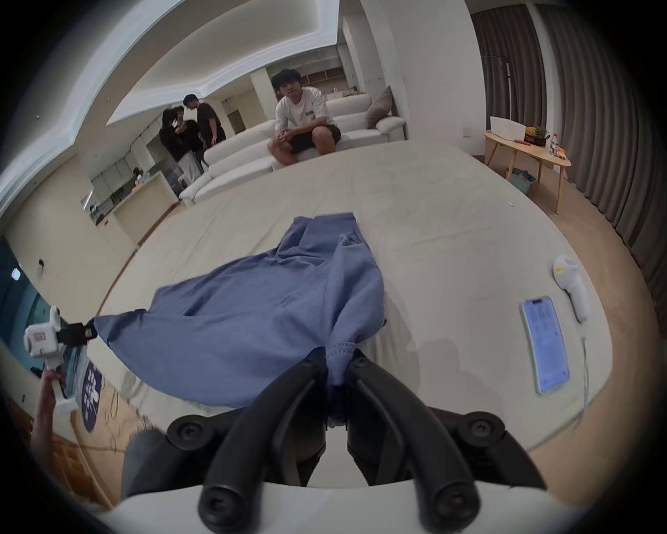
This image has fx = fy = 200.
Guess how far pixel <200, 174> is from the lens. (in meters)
2.249 meters
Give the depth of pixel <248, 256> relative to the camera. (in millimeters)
436 millimeters
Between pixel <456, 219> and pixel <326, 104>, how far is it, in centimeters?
228.1 centimeters
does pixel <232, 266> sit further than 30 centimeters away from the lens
yes
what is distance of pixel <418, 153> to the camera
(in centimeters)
66.7 centimeters
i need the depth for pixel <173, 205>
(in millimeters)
3567 millimeters
